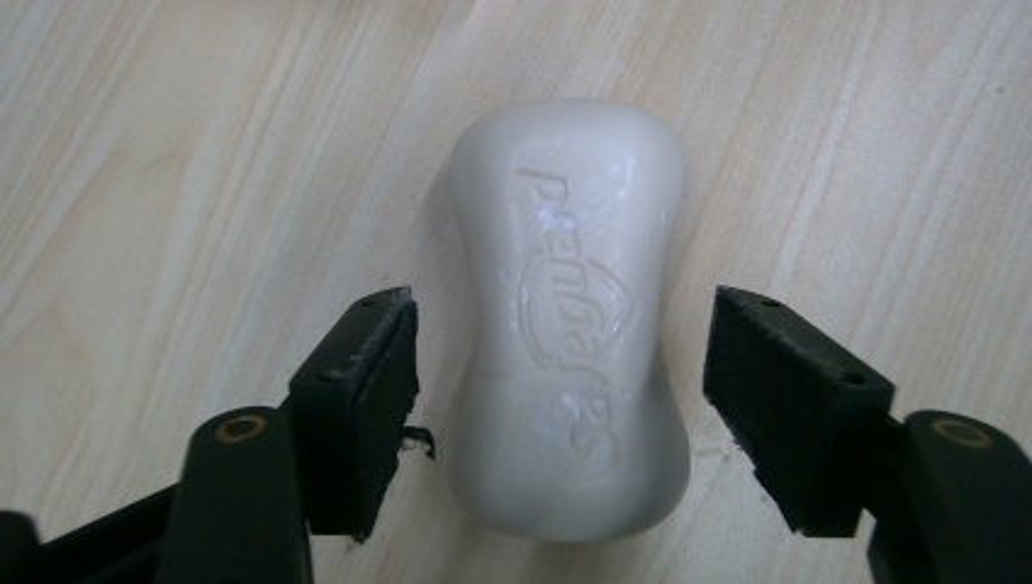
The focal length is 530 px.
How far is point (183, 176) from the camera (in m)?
0.142
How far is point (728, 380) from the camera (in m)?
0.092
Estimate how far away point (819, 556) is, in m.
0.126
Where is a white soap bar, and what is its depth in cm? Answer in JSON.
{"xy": [568, 439], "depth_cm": 10.0}
